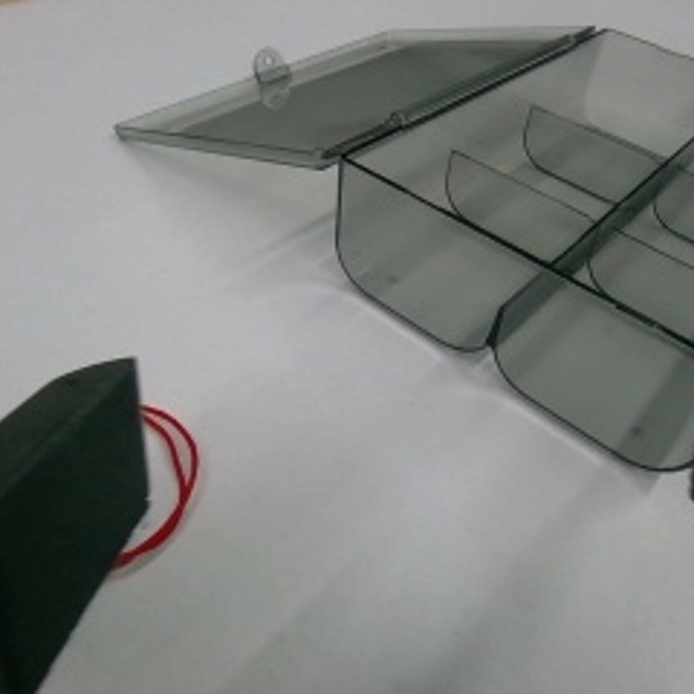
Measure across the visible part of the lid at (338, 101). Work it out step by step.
Physical size: about 15.9 cm
Endpoints: (120, 133), (509, 77)
Size in the image = sqrt((509 - 120)^2 + (133 - 77)^2) = 393 px
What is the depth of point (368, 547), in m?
0.15
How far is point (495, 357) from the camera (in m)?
0.18
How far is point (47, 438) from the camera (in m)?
0.07
